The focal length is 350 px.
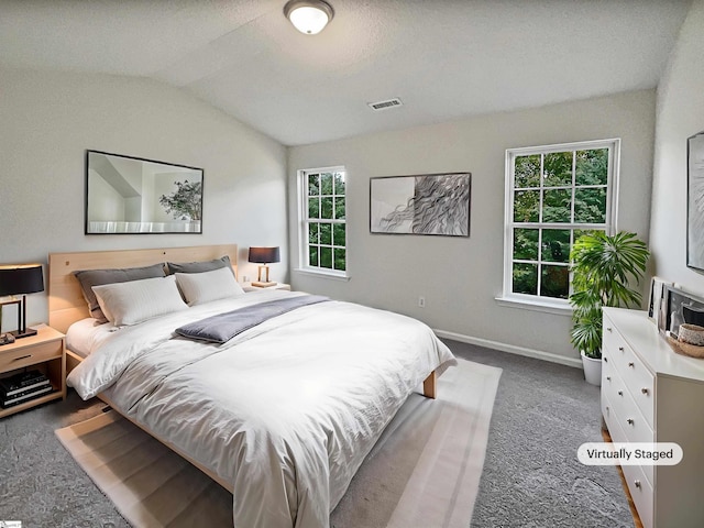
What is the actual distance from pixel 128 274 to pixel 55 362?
841 millimetres

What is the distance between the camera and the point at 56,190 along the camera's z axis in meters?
2.88

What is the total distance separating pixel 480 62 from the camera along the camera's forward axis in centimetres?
272

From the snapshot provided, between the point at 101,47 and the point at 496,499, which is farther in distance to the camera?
the point at 101,47

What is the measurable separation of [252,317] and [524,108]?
309 cm

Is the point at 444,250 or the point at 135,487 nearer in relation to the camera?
the point at 135,487

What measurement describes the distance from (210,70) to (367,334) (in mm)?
2878

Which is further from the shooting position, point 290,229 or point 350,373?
point 290,229

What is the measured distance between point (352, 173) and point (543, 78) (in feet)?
7.52

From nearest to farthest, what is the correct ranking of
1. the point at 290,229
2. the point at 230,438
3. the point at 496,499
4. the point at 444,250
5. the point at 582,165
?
the point at 230,438 → the point at 496,499 → the point at 582,165 → the point at 444,250 → the point at 290,229

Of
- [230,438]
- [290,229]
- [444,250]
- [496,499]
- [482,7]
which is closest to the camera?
[230,438]

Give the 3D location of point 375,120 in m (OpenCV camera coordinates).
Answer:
(0.27, -1.61, 3.90)

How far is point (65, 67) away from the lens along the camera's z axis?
2.79 meters

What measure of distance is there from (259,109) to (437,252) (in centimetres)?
262

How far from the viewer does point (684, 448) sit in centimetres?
138

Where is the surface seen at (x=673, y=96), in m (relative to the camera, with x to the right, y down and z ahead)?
(2.12, -1.11, 2.29)

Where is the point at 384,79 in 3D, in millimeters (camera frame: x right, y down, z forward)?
(292, -1656, 3115)

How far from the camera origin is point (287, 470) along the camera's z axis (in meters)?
1.25

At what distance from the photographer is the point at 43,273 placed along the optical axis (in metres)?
2.77

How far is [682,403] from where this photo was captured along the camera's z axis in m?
1.38

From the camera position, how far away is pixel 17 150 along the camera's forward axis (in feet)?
8.69

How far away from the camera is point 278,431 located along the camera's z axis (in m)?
1.33

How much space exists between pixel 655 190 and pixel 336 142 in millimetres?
3336
